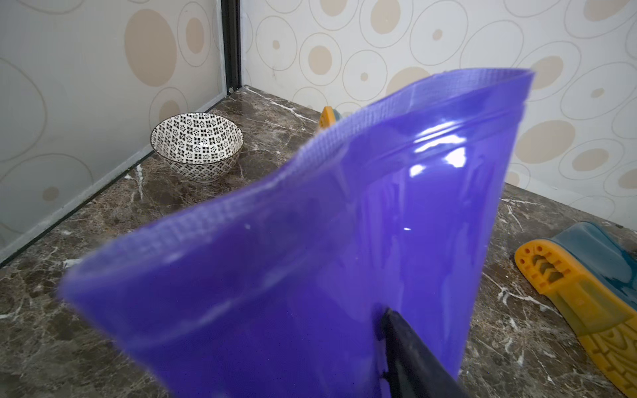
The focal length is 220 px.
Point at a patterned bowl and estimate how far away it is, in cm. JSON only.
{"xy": [197, 141], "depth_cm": 35.7}
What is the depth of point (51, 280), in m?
0.22
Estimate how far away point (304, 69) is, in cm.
55.1
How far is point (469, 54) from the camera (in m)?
0.46
